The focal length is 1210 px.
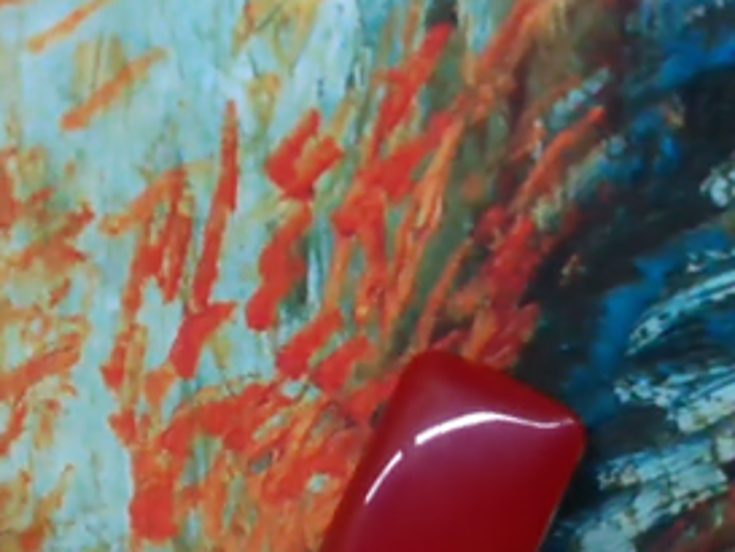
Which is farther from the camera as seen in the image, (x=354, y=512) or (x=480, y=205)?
(x=480, y=205)

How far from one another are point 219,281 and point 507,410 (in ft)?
0.318

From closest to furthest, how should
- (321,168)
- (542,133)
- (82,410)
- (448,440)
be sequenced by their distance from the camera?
(448,440), (542,133), (321,168), (82,410)

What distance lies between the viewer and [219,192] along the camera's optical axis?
335mm

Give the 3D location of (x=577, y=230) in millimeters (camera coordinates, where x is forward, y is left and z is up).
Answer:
(297, -52, 11)

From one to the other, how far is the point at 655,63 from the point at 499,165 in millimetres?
45

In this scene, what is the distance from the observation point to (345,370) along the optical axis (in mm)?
320

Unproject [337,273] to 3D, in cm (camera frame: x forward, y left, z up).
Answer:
(32.2, 0.8, 0.1)

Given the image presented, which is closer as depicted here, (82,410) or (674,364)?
(674,364)

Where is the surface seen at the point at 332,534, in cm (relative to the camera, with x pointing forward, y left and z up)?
(28.7, 0.8, -6.1)

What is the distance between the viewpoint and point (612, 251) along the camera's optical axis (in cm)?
29.4

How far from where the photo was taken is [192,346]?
0.338m

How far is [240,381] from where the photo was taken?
13.06 inches

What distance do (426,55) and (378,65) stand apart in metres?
0.013

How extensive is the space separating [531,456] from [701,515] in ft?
0.153

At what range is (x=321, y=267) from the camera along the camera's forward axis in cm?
32.4

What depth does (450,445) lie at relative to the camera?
27.7 cm

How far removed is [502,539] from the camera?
27.2 centimetres

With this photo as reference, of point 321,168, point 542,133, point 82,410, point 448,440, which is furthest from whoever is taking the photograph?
point 82,410

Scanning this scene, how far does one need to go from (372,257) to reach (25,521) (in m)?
0.130

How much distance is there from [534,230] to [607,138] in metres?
0.028

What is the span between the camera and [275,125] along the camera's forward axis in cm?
32.9

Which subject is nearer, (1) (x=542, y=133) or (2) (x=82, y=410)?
(1) (x=542, y=133)
